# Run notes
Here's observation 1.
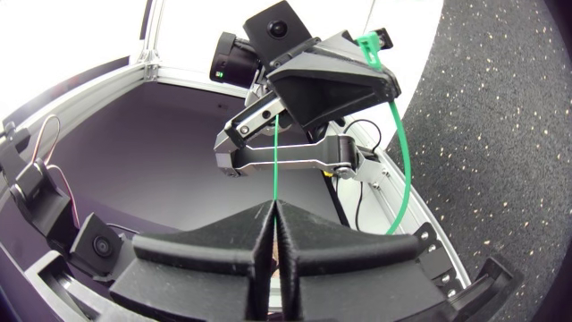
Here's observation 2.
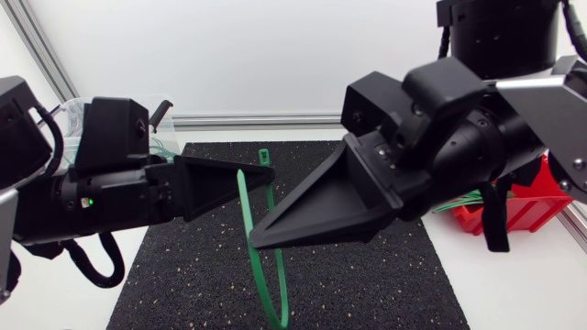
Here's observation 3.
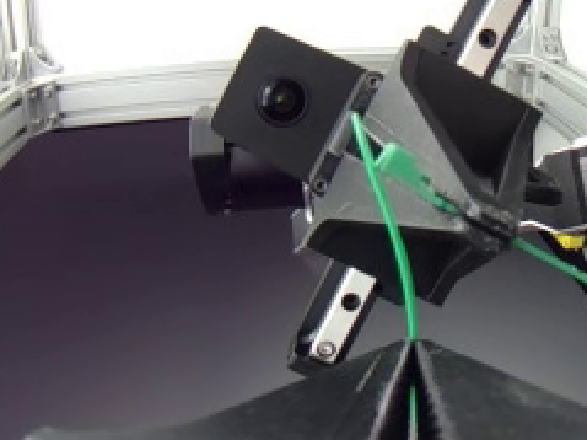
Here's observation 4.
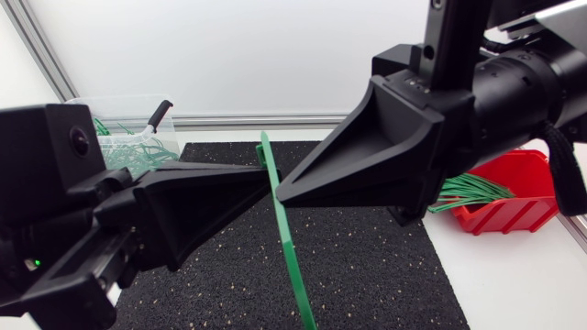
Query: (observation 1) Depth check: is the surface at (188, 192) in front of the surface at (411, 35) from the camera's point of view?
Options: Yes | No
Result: No
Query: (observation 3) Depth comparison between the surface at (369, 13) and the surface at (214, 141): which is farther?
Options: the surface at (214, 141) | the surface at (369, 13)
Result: the surface at (369, 13)
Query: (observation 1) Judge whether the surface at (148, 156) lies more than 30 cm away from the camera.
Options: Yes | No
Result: Yes
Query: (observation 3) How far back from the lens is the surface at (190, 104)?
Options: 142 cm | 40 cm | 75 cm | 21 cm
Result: 75 cm
